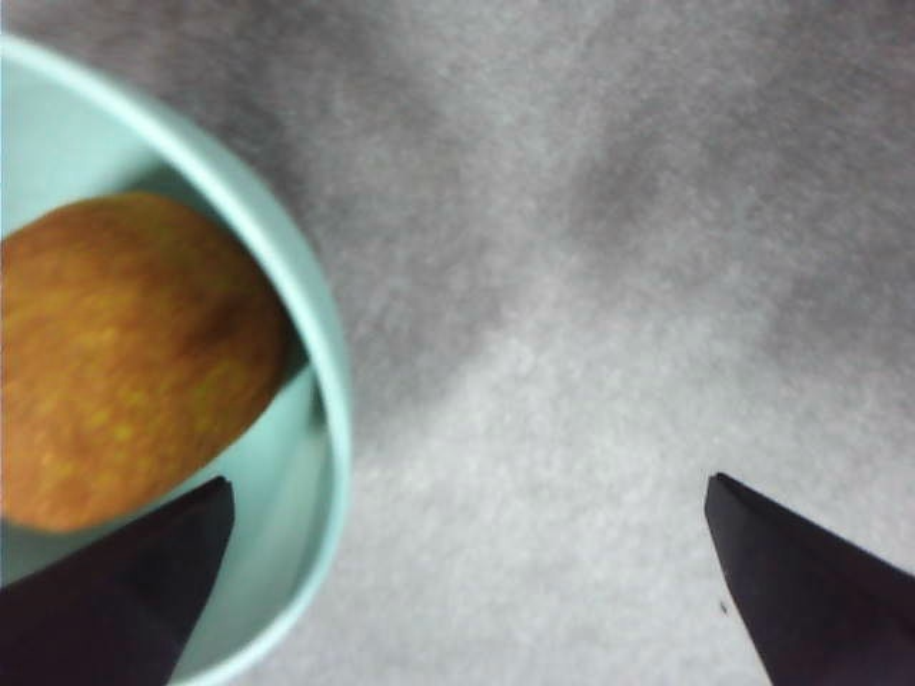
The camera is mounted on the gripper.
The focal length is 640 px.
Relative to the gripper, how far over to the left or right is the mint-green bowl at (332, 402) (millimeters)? Left by 21 mm
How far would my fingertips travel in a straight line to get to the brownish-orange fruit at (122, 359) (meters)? 0.066 m
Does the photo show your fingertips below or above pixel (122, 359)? Below
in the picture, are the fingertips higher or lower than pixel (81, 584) Higher
